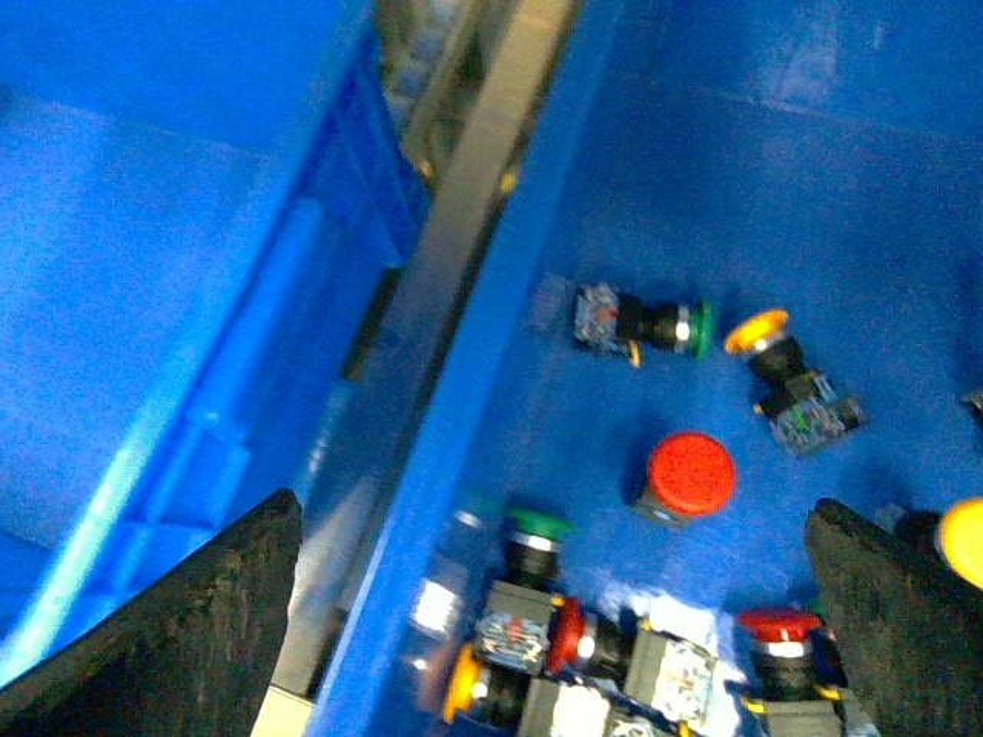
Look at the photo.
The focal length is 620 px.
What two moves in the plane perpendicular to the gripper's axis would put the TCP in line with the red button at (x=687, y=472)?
Right 75 mm, then down 97 mm
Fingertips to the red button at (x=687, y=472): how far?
About 178 mm
